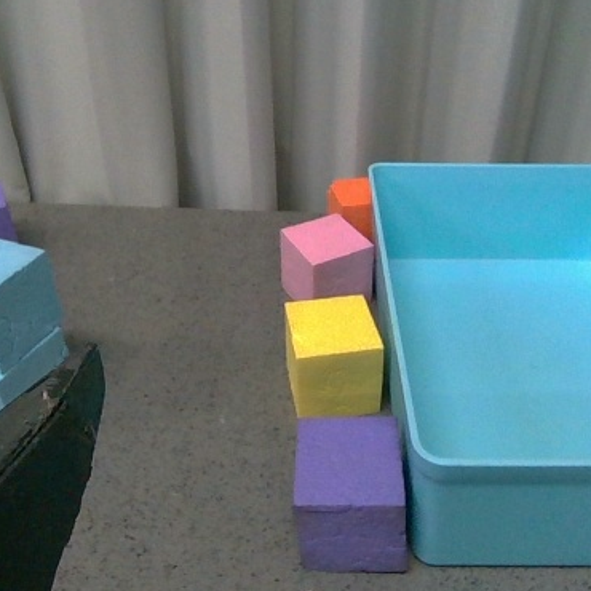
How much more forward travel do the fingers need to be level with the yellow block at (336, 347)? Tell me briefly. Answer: The approach depth from the fingertips to the yellow block at (336, 347) is about 25.0 centimeters.
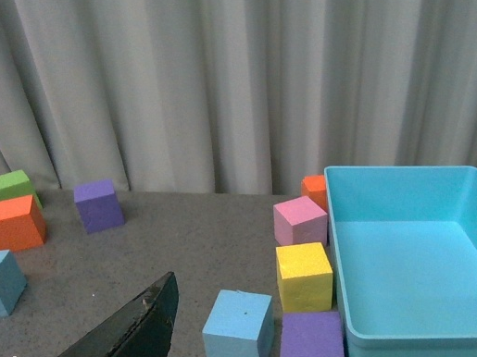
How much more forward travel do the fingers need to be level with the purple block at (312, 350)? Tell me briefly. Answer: The approach depth from the fingertips to the purple block at (312, 350) is about 15.2 centimeters.
